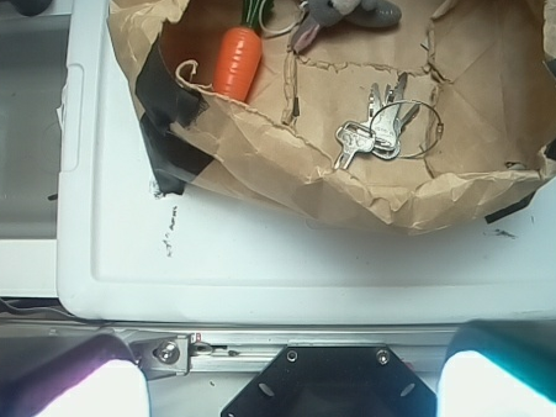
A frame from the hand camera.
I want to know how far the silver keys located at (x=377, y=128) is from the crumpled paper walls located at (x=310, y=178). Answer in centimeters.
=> approximately 14.1 centimeters
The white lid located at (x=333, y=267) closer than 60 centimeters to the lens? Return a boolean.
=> true
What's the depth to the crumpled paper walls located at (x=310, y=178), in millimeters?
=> approximately 173 millimeters
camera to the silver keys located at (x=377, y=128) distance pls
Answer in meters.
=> approximately 0.293 meters
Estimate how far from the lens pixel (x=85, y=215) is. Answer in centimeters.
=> approximately 29.0 centimeters
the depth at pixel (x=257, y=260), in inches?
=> approximately 11.2 inches
